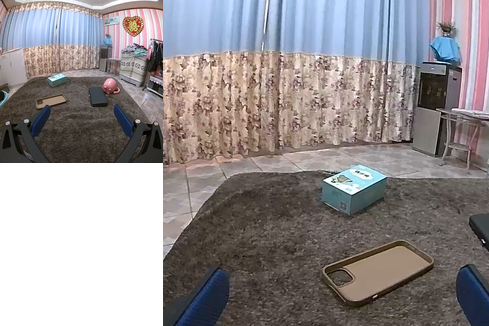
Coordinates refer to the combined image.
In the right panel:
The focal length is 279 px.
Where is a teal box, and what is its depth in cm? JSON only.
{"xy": [354, 190], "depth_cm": 47.9}
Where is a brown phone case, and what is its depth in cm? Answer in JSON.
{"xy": [376, 270], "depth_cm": 35.6}
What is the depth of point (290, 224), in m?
0.446
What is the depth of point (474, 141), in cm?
264.2
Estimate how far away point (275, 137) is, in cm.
247.0
